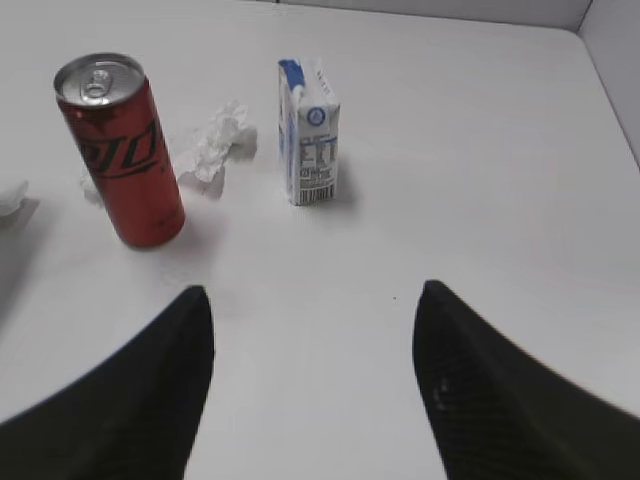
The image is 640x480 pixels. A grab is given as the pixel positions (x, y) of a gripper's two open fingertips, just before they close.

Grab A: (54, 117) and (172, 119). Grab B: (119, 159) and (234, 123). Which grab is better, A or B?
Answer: A

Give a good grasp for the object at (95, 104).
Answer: [[52, 132], [170, 102]]

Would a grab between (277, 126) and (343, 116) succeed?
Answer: Yes

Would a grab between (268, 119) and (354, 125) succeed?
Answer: Yes

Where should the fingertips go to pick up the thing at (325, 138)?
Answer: [[271, 123], [342, 108]]

